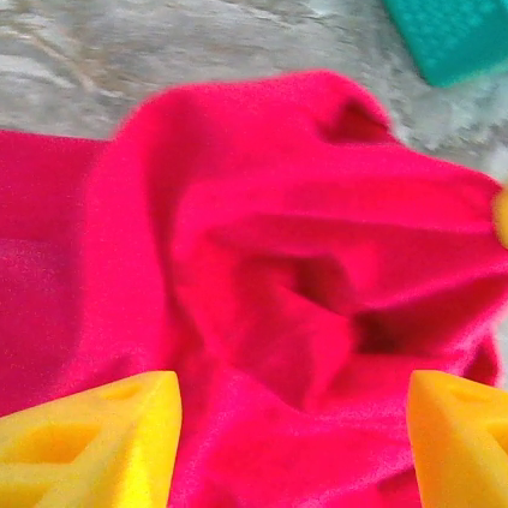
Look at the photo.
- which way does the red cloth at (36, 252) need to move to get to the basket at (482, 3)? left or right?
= right
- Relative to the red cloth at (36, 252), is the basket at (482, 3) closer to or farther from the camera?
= farther
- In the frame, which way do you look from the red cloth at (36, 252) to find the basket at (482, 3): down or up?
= up
